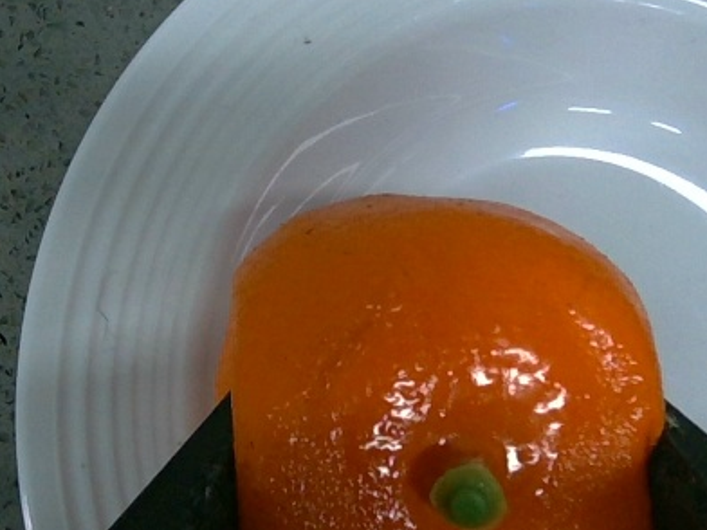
**What's the distance to the white ribbed plate near <159, 251> from the camera position? Measure in inches. Round it. Say it as you would aloud.**
Five inches

**Looking at this photo, what's the depth of point <679, 238>? Measure in inches. Round it. Say it as you would aloud.**
Seven inches

**Depth to point <664, 446>, please. Measure in inches. Round it. Say it as you would aloud.**
Three inches

**What's the range from the camera to point <531, 354>? Measure in inches. Round it. Say it as you would aloud.**
Three inches

**How far does point <650, 440> lie from the point of view of this shot? Measure in inches. Round it. Say it as you would aloud.**
Three inches

**Give me the direct distance from the white ribbed plate near <159, 251> to point <679, 238>. Measure in inches. Round it. Say it as you would aloud.**
Five inches

**distance from camera to point <327, 370>? Measure in inches. Round it. Say it as you would aloud.**
Three inches

